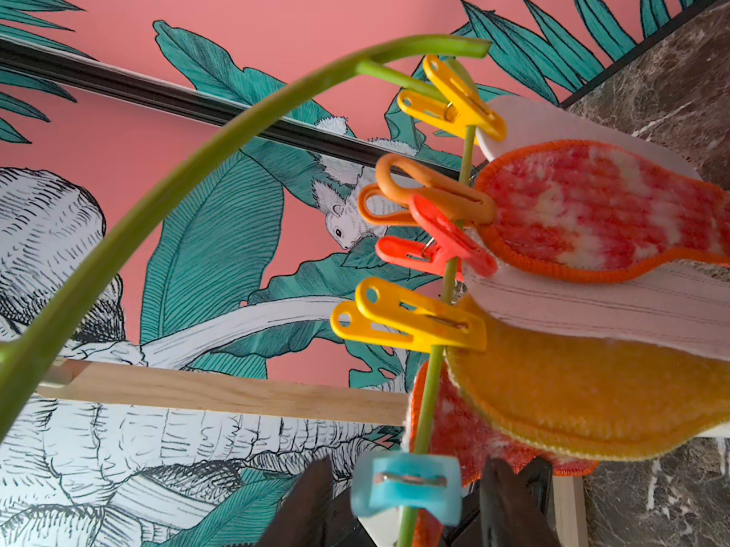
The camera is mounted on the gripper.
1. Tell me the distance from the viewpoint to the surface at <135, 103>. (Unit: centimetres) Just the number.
68.9
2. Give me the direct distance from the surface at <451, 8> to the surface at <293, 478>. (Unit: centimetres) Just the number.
70.2
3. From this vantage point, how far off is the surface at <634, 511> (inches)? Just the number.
12.2
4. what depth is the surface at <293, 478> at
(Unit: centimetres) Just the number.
69.0
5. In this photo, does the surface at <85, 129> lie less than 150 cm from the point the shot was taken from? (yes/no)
yes
